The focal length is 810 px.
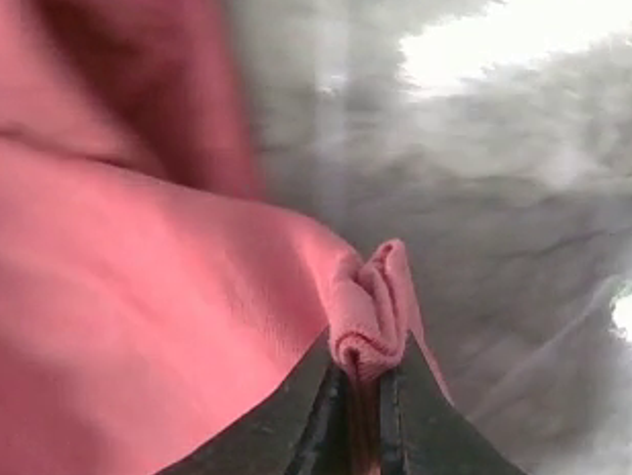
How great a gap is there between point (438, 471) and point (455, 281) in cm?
13.5

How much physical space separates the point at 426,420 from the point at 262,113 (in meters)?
0.16

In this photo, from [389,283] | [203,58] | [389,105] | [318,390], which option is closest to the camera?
[318,390]

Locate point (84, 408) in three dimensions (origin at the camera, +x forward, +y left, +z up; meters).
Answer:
(0.269, 0.075, -0.056)

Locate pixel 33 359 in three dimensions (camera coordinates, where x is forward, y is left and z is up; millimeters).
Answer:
(275, 93, -40)

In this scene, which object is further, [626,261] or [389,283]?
[626,261]

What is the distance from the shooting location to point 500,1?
0.18m

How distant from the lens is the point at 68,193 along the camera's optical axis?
24.7cm

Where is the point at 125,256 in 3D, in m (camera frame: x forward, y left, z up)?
(0.240, 0.055, -0.006)

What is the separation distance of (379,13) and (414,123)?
0.03 m

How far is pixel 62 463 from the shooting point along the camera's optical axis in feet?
0.90

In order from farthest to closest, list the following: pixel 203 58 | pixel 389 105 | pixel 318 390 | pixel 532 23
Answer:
1. pixel 203 58
2. pixel 389 105
3. pixel 532 23
4. pixel 318 390

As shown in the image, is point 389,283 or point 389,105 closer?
point 389,283

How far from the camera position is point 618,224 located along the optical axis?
18.1cm

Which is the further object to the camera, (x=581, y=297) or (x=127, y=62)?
(x=127, y=62)

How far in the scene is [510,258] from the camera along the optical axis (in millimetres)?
201

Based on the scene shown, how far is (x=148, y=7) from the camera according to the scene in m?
0.24

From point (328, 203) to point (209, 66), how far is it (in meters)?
0.05

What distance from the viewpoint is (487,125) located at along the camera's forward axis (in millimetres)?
195

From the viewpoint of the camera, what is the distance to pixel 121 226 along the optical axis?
23.6 cm

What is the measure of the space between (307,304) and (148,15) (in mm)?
97

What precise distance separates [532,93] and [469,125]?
19 millimetres

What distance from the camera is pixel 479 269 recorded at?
0.21 meters
